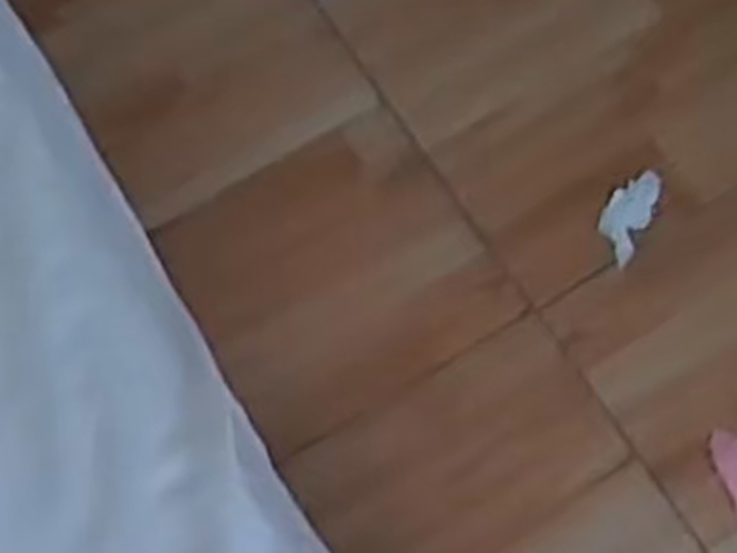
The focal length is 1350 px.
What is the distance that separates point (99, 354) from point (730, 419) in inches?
28.45

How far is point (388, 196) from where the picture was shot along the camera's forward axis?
46.63 inches

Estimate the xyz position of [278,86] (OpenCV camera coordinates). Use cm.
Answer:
(-8.3, -17.5, 125.4)

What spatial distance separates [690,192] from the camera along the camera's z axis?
4.016ft

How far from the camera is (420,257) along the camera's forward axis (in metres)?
1.15

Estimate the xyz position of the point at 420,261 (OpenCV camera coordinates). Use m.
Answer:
(0.045, -0.013, 1.152)

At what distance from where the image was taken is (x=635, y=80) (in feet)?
4.21

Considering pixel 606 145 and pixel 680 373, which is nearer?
pixel 680 373

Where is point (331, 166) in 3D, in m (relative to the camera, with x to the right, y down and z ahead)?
(-0.032, -0.097, 1.203)

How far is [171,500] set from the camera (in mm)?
474

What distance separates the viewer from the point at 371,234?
1.17 meters

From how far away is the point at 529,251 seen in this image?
114.5 centimetres

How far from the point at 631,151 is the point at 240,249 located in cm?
36.6

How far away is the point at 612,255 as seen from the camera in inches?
45.45

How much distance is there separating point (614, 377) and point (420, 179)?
0.820 feet

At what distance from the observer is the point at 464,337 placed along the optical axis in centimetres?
111.8

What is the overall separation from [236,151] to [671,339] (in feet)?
1.37

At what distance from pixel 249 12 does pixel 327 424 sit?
0.43 m

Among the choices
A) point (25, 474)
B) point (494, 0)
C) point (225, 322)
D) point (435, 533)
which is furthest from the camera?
point (494, 0)

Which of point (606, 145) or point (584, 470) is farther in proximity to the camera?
point (606, 145)

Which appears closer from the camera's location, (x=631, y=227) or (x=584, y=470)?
(x=584, y=470)

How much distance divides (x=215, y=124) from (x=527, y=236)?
11.83 inches

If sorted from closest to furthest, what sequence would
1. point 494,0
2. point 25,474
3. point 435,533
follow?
point 25,474
point 435,533
point 494,0
